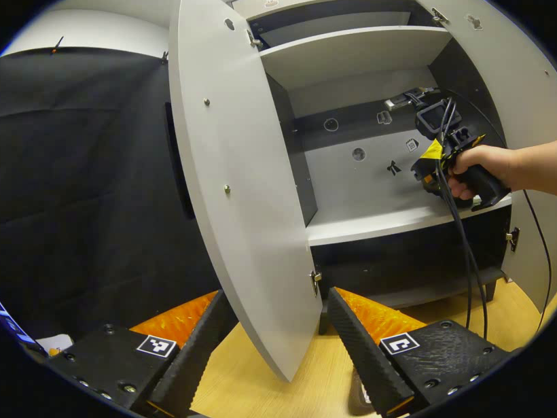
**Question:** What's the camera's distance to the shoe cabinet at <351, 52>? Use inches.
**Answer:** Approximately 14.2 in.

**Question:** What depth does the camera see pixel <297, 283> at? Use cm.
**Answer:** Approximately 34.4 cm.

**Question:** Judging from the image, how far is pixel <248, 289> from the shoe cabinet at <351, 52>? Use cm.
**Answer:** Approximately 56.7 cm.

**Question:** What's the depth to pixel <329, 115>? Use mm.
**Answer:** Approximately 589 mm.

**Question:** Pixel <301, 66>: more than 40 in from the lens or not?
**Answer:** No.

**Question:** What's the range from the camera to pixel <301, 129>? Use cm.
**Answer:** Approximately 63.6 cm.

